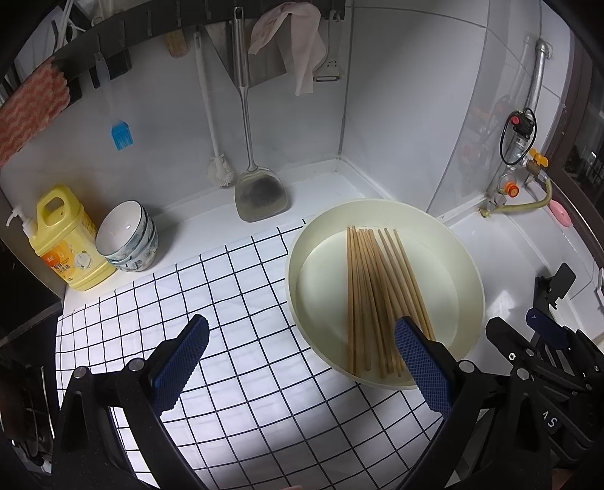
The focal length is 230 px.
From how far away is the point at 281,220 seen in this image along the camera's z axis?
1.440 feet

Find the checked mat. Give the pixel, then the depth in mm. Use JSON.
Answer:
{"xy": [227, 302], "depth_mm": 334}

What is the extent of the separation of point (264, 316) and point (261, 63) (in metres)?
0.378

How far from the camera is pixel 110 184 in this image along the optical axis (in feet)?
0.986

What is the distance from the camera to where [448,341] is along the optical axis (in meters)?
0.270

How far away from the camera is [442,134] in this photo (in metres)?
0.260

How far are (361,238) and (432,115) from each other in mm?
234

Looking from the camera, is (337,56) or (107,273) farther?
(107,273)

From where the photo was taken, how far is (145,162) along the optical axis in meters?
0.317

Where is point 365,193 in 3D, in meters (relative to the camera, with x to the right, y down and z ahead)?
(0.138, -0.126, 0.478)

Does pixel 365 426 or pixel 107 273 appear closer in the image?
pixel 365 426

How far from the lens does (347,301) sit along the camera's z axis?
0.315 metres

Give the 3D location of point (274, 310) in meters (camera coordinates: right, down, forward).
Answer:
(-0.040, 0.086, 0.329)

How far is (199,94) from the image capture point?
11.03 inches

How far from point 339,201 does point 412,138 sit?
8.07 inches

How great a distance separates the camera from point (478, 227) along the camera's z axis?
1.459 ft

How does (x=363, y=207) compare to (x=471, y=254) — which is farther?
(x=471, y=254)

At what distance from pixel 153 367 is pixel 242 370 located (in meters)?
0.242
